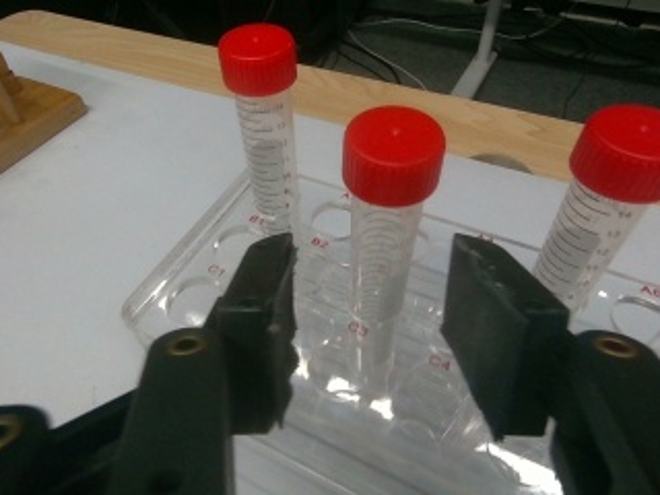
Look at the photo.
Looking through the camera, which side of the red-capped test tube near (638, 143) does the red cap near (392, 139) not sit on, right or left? Right
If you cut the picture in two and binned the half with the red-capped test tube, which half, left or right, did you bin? Right
